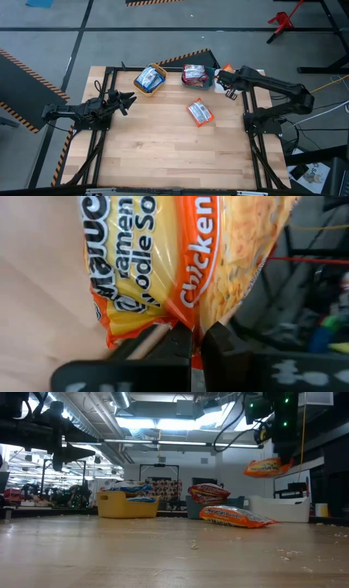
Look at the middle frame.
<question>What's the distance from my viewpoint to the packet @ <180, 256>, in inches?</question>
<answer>About 3.1 inches.</answer>
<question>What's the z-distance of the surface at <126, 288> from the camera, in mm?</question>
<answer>About 82 millimetres.</answer>
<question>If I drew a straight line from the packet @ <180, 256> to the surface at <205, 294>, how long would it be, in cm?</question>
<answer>About 2.1 centimetres.</answer>
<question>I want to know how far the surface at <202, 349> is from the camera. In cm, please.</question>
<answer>About 8.2 centimetres.</answer>
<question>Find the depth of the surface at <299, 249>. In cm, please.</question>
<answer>About 218.6 centimetres.</answer>
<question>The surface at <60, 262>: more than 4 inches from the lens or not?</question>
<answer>Yes.</answer>
